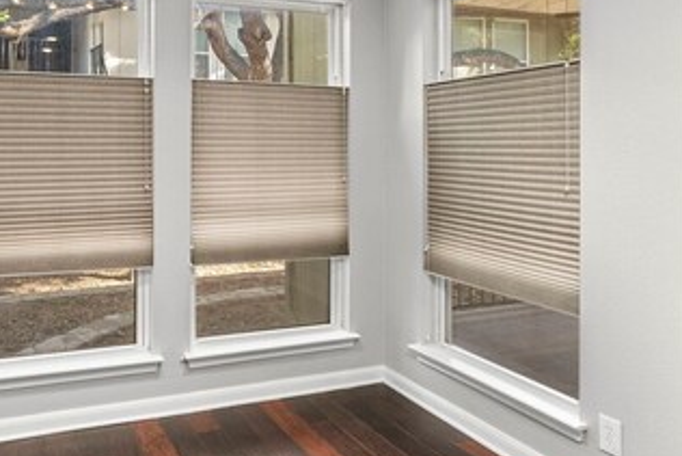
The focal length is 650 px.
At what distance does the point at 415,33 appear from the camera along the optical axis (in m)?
3.49

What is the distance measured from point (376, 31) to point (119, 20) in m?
1.47

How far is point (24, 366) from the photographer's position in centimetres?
294

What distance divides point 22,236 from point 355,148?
1846 millimetres

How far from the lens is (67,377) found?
300 cm

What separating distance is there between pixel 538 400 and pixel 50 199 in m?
2.31

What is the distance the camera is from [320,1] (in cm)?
352

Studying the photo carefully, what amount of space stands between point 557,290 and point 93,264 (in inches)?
79.6

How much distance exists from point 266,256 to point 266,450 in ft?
3.15

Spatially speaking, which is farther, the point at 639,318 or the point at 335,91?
the point at 335,91

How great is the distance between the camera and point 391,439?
320 centimetres

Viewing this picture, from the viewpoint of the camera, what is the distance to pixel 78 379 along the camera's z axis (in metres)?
3.03

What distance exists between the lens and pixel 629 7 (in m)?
2.47

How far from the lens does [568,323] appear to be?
3086 millimetres

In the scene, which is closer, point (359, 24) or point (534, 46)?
point (534, 46)

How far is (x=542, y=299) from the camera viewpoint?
2.93 meters

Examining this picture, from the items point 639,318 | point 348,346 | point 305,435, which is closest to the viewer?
point 639,318

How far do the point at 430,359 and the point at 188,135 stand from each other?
5.50 ft

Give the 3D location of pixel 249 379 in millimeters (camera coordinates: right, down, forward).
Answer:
(-504, 785, 3507)

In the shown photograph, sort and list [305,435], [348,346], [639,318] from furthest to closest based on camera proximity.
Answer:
[348,346] > [305,435] > [639,318]

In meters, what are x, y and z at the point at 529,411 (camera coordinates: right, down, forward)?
(0.75, 0.74, 2.99)

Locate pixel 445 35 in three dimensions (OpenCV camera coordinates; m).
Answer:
(0.53, -1.01, 3.42)
